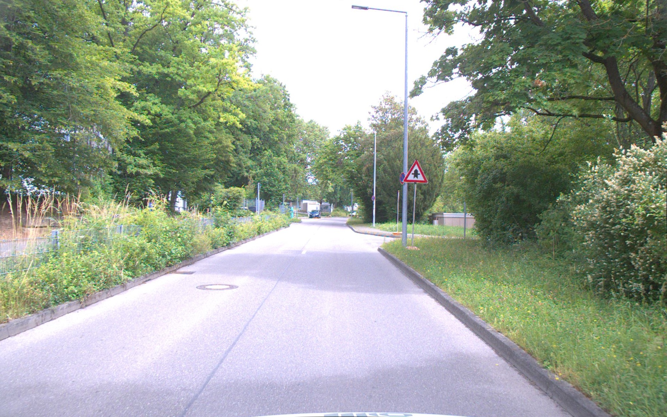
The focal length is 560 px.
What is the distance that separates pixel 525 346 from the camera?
5847mm

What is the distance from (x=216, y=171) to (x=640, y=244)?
37856mm

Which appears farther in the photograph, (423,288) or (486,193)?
(486,193)

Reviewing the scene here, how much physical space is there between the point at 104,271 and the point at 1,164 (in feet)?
36.1

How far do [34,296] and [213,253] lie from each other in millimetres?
10061

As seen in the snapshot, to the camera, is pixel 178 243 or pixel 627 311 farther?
pixel 178 243

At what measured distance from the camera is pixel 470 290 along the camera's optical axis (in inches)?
351

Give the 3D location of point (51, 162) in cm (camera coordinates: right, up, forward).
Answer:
(-983, 138, 1918)

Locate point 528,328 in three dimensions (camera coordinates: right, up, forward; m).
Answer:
(2.09, -1.30, 6.19)

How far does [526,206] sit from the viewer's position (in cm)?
1719

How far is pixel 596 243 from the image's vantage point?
8402 millimetres

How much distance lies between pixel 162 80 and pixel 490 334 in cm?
3112

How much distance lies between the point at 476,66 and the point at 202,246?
30.0 ft

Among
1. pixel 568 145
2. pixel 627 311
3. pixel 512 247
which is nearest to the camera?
pixel 627 311

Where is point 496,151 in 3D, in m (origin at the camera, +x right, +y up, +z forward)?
(5.43, 1.77, 19.36)

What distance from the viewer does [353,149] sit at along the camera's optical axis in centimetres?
6217

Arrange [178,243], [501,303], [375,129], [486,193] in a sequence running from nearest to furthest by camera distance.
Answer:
[501,303] < [178,243] < [486,193] < [375,129]

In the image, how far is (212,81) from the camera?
111 feet

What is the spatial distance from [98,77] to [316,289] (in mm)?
15712

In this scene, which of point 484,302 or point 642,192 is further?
point 484,302

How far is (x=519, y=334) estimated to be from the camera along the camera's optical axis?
20.1 feet

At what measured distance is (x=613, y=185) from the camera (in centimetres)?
808

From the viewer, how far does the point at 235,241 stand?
2011cm
